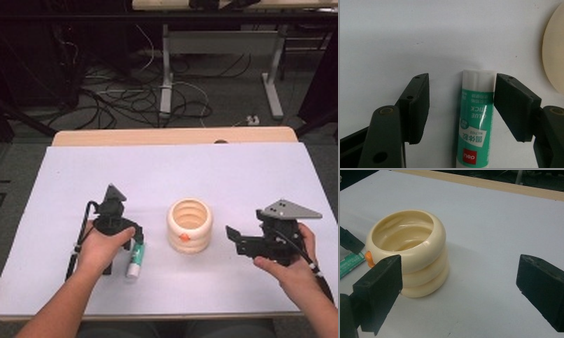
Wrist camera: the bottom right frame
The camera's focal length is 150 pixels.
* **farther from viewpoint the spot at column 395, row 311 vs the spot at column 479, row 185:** The spot at column 479, row 185
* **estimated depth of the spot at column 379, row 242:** 198 mm
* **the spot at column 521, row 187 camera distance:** 462 mm
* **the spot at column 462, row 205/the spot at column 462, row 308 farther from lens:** The spot at column 462, row 205
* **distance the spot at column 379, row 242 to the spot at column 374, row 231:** 18 mm
